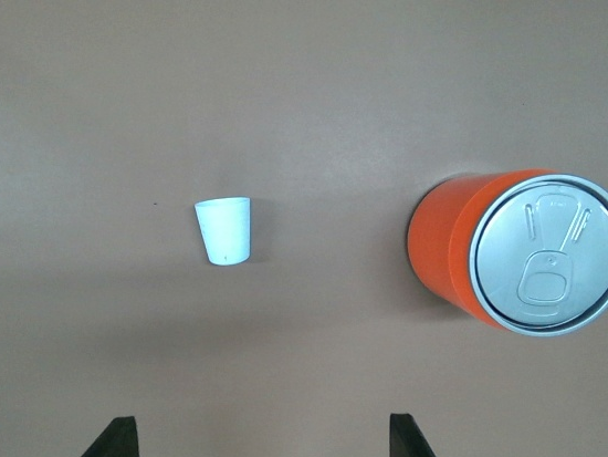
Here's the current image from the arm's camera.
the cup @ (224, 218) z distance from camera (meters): 0.561
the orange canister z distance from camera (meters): 0.425
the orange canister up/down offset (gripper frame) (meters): 0.048 up
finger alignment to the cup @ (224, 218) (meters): 0.074 left, 0.077 up
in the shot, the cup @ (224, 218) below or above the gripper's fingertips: above
